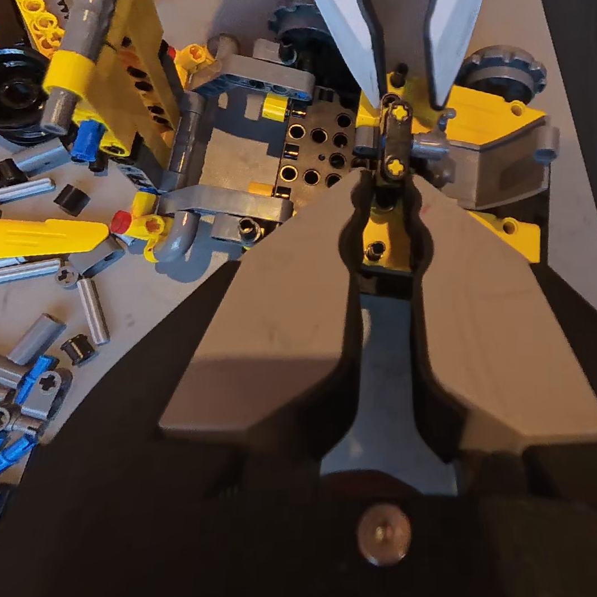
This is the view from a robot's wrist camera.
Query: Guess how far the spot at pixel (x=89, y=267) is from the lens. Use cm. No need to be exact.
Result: ~18 cm
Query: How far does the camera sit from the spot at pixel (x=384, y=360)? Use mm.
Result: ~184 mm
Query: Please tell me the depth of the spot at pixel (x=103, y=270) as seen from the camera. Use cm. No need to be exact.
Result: ~18 cm
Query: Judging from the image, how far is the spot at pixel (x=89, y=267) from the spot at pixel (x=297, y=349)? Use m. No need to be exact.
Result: ~0.12 m
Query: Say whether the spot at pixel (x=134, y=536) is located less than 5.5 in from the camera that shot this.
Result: yes
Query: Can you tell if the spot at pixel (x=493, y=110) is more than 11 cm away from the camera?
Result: yes
